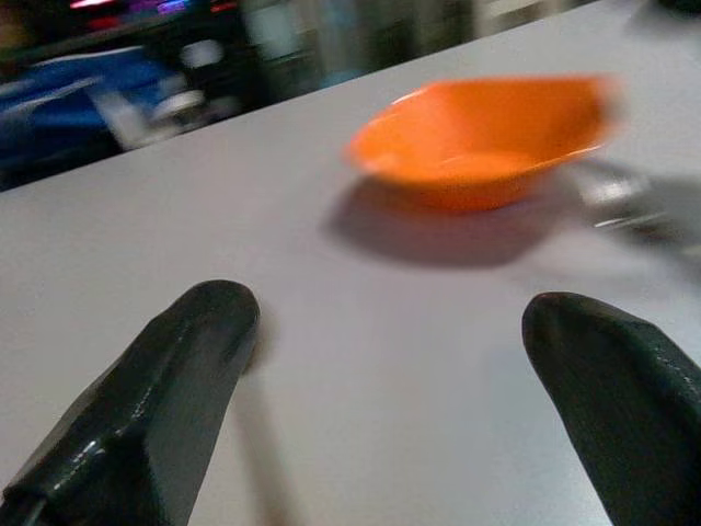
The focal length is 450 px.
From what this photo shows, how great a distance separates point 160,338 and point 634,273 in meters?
0.259

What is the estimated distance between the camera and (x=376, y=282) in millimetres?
295

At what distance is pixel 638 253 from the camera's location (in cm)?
25.9

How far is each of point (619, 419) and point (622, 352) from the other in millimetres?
11

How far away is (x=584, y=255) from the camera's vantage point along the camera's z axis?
10.56 inches

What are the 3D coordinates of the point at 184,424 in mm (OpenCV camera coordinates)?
(-26, 24, 68)

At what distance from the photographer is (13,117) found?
0.673m

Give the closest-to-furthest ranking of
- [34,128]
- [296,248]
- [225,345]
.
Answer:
[225,345] → [296,248] → [34,128]

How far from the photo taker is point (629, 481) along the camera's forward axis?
0.068 metres

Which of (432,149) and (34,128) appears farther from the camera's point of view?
(34,128)

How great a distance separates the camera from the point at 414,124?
15.51 inches

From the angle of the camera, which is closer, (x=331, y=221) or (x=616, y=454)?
(x=616, y=454)

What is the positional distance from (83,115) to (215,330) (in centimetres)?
78.1

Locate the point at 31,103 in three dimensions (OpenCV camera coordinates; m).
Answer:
(-0.490, -0.245, 0.673)

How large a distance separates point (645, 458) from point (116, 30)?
3.629 ft

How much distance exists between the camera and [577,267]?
0.262 m

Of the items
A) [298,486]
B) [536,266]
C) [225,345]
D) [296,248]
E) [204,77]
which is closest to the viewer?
[225,345]

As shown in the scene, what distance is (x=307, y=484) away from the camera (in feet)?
0.633

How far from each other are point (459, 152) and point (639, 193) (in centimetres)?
14.6

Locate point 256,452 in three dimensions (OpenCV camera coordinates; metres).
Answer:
(-0.046, 0.089, 0.210)

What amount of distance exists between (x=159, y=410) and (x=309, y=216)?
1.071 feet

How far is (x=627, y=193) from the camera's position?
30.5cm

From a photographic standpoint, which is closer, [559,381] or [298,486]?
[559,381]
